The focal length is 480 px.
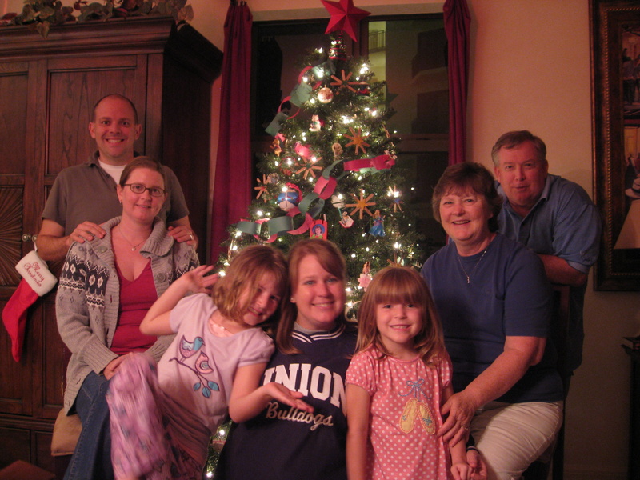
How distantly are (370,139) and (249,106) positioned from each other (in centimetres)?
118

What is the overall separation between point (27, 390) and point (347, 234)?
2201 mm

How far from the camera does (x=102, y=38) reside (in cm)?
284

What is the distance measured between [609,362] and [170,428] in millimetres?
2787

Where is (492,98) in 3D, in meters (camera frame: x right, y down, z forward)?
(1.17, -0.96, 3.27)

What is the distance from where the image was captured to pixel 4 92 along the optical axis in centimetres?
306

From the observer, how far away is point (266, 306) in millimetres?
1558

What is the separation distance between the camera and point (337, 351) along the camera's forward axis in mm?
1564

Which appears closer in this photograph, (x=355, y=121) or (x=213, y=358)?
(x=213, y=358)

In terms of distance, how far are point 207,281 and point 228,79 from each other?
2.11 metres

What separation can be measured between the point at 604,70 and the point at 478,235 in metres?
2.14

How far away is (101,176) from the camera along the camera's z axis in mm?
2539

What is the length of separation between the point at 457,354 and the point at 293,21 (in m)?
2.87

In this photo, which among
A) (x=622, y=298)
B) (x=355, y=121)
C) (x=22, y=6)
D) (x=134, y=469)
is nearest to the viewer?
(x=134, y=469)

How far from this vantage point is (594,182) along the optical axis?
3.02 metres

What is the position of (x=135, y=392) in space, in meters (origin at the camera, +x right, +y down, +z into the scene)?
(-0.52, 0.43, 1.36)

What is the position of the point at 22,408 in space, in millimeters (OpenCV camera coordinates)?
(-1839, 1042, 2979)

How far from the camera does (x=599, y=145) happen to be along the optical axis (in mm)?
3027

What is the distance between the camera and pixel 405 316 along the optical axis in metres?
1.47

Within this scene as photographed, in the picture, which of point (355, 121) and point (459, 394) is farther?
point (355, 121)

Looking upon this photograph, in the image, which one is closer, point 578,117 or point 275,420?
point 275,420

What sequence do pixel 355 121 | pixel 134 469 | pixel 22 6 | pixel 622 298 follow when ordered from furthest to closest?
pixel 22 6 → pixel 622 298 → pixel 355 121 → pixel 134 469

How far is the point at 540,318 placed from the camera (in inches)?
62.3
